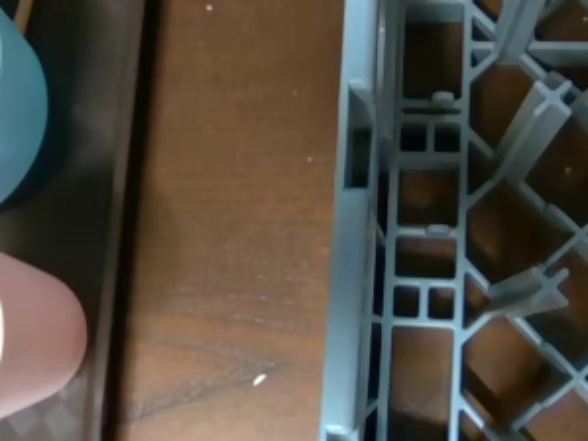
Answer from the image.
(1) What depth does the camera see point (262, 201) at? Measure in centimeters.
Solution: 28.3
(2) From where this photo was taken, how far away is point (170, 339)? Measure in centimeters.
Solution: 27.8
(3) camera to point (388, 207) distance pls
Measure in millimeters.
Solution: 256
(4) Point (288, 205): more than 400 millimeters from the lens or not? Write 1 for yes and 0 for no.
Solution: 0
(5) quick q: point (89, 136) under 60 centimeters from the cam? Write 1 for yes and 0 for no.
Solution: 1
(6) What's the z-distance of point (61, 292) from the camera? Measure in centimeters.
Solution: 26.9
